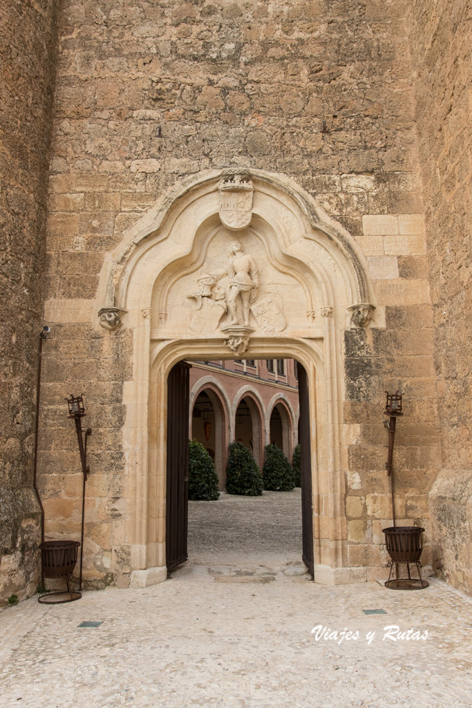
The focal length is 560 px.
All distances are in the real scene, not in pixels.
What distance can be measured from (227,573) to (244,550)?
52.5 inches

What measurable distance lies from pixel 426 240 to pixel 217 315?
93.4 inches

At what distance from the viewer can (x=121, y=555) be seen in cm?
543

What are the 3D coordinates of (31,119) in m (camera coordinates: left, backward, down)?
(2.15, -5.90, -2.46)

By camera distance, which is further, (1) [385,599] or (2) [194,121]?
(2) [194,121]

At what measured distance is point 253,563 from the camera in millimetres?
6477

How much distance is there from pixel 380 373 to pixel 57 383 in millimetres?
3314

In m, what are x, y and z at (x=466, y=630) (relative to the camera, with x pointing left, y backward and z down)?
(-1.60, -3.90, 1.92)

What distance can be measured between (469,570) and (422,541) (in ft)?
2.10

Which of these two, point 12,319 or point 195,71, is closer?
point 12,319

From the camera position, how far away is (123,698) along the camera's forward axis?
301 centimetres

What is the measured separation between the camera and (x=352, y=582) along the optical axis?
5336 millimetres

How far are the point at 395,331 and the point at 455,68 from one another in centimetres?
251

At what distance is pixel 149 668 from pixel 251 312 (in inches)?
142

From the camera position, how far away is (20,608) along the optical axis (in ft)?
15.6

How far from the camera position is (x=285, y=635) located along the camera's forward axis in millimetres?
3986

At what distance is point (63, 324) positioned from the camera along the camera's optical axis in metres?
5.89

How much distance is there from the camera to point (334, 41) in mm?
6570

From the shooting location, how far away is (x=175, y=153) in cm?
625

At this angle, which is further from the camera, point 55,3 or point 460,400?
point 55,3

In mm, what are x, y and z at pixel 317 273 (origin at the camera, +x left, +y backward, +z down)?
(-863, -5945, -852)
